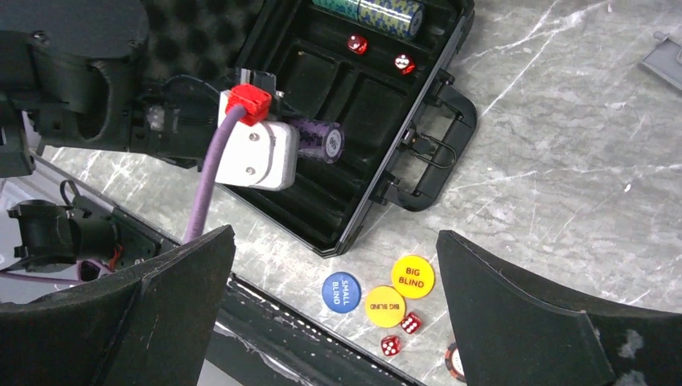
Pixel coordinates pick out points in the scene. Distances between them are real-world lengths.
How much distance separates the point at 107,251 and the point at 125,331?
54.9 cm

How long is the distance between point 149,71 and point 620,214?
1.738 ft

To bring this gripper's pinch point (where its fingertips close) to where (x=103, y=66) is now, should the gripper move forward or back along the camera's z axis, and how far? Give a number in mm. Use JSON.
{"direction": "forward", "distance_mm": 39}

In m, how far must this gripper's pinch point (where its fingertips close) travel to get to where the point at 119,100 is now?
0.171

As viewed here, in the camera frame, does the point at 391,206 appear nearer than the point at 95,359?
No

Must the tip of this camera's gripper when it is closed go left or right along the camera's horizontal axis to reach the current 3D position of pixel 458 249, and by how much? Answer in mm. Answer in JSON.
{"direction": "right", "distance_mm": 44}

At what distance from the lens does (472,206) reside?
0.388 meters

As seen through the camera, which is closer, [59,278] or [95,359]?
[95,359]

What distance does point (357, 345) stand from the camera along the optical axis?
42.4 cm

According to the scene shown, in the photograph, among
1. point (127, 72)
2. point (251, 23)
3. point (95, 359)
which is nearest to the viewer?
point (95, 359)

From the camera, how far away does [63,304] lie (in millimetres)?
65

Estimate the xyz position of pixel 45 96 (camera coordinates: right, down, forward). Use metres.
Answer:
(-0.177, -0.055, 0.202)

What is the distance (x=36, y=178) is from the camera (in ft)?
2.054

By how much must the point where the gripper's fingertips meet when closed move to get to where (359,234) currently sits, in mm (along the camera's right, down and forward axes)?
(21, 34, 279)

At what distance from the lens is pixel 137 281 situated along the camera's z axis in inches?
3.35

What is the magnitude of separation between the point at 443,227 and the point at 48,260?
48.9 centimetres

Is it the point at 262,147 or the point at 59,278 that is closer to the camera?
the point at 262,147

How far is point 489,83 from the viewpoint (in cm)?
39.2

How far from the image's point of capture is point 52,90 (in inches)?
7.89

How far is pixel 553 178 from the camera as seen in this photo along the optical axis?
36.4 cm

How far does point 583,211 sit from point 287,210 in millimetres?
322

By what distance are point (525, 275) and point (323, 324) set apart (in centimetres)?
37.7

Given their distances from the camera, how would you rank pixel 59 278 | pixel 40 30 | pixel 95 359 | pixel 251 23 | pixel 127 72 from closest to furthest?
pixel 95 359
pixel 40 30
pixel 127 72
pixel 251 23
pixel 59 278

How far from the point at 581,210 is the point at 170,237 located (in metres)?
0.540

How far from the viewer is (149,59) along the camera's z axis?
399 millimetres

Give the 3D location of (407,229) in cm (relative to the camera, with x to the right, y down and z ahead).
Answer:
(7.0, 4.5, 40.9)

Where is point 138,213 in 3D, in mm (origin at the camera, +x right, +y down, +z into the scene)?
(-328, 35, 545)
